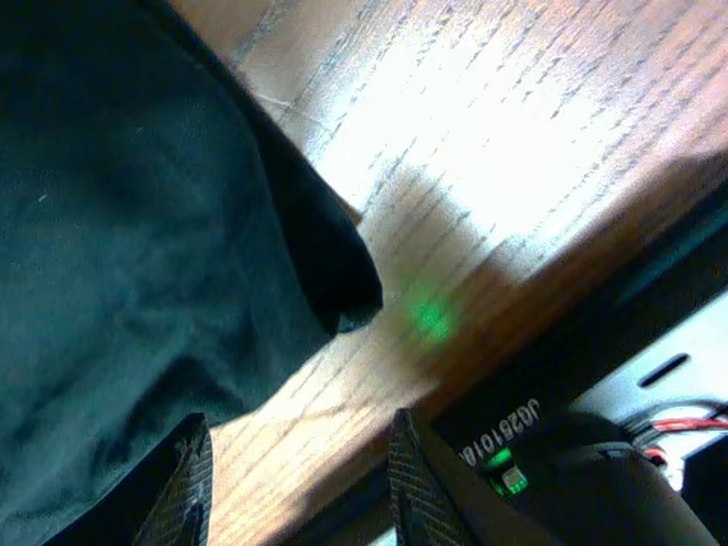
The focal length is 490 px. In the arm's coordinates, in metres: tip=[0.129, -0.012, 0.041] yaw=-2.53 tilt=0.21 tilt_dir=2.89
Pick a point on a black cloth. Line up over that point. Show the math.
Black cloth: at (94, 264)
Going straight down, the gripper lands at: (270, 287)
Gap right in the picture ~ -0.047 m
Gap up in the picture ~ 0.012 m
Picture right, in the arm's axes = (cos(yaw), sin(yaw)) = (cos(-2.53), sin(-2.53)) = (-0.819, -0.574)
Picture up, in the arm's axes = (-sin(yaw), cos(yaw)) = (0.574, -0.819)
Move = gap right * picture right + gap up * picture up = -0.047 * (-0.819, -0.574) + 0.012 * (0.574, -0.819) = (0.045, 0.017) m
New position = tip + move = (0.129, -0.012) + (0.045, 0.017) = (0.174, 0.005) m
Distance to move = sqrt(0.045**2 + 0.017**2) = 0.048 m
Lined up before the move (within 0.02 m)? 0.048 >= 0.02, so no
